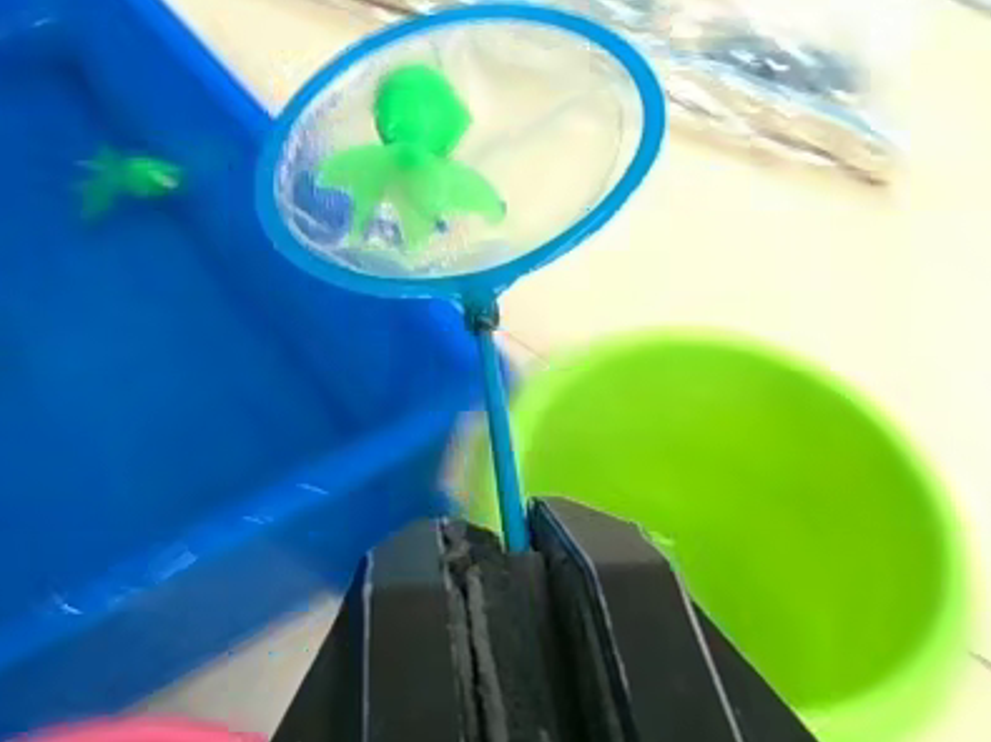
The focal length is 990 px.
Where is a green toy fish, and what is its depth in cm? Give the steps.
Location: (410, 171)
Edge pixels: (334, 188), (460, 140)
Span in the image = sqrt((460 - 334)^2 + (188 - 140)^2) = 135 px
Real span ≈ 2.5 cm
Depth = focal length * real span / span in the image = 990 * 2.5 / 135 = 18.3 cm
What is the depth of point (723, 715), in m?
0.063
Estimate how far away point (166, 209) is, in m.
0.373
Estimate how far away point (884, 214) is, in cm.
46.4
